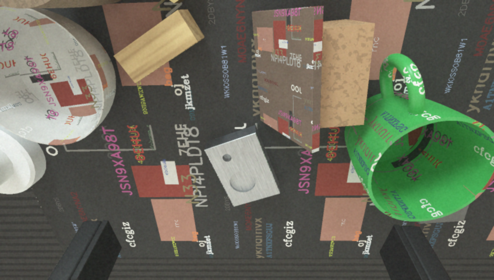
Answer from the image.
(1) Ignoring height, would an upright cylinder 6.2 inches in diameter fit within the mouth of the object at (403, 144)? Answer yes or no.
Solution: no
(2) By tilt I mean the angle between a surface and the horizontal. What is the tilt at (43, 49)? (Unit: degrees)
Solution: 0°
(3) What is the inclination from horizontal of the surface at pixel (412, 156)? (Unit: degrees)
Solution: 80°
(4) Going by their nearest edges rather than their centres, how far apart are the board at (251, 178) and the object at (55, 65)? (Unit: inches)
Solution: 3.7 inches
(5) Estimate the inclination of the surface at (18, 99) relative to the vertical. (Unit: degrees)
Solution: 18°
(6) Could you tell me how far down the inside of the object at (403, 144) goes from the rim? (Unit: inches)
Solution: 3.1 inches
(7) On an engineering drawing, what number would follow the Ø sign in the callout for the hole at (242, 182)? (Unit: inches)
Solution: 1.1 inches
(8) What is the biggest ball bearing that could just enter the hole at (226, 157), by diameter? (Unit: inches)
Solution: 0.4 inches
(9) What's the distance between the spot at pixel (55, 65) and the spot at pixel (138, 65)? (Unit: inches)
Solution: 3.7 inches
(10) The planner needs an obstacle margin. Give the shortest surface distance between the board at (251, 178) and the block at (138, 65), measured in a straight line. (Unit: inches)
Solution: 3.5 inches
